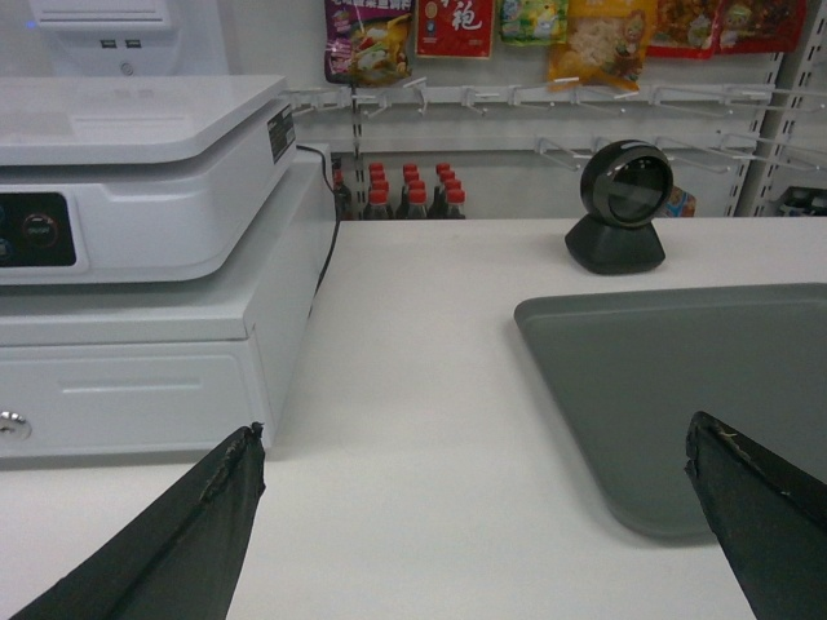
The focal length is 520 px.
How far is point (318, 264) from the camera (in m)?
0.530
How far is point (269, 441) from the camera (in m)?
0.323
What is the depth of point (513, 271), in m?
0.581
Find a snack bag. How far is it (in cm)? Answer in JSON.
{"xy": [530, 22], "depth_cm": 98.5}
